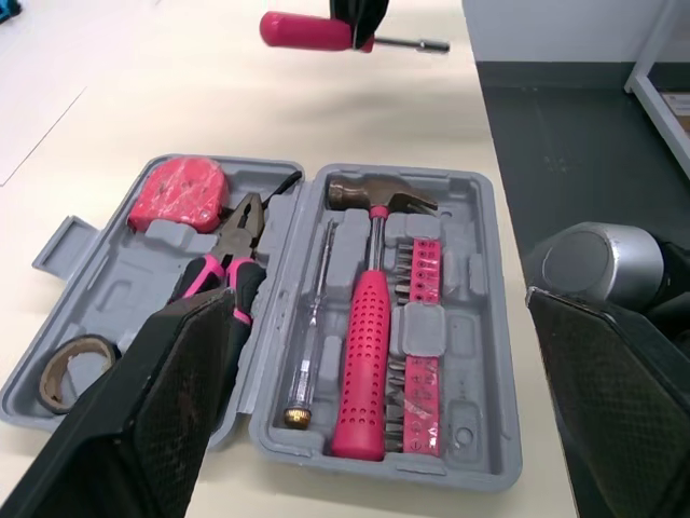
### Tell me which of the slim screwdriver seen at (314,325) and the spot at pixel (421,179) is more distant from the lens.
Comparing how far the slim screwdriver seen at (314,325) and the spot at pixel (421,179) are from the camera, the farther is the spot at pixel (421,179).

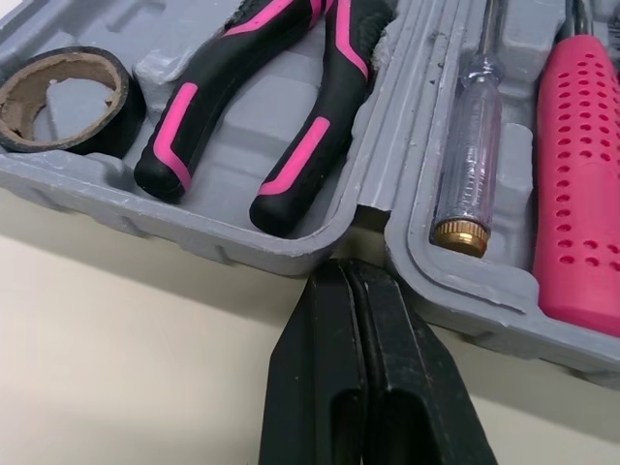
### Tell me which of the spot at pixel (198,272) and the tool case seen at (208,235) is more distant from the lens.
Comparing how far the spot at pixel (198,272) and the tool case seen at (208,235) are from the camera, the farther is the spot at pixel (198,272).

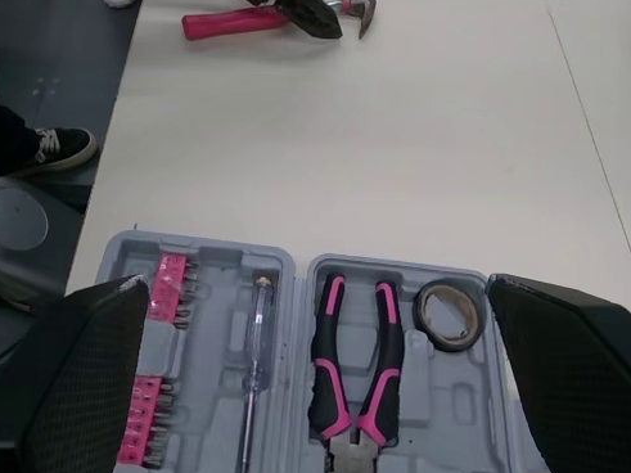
### Tell me which of the spot at pixel (181,462) and the spot at pixel (596,143) is more distant from the lens.
Comparing how far the spot at pixel (181,462) and the spot at pixel (596,143) are from the camera, the farther is the spot at pixel (596,143).

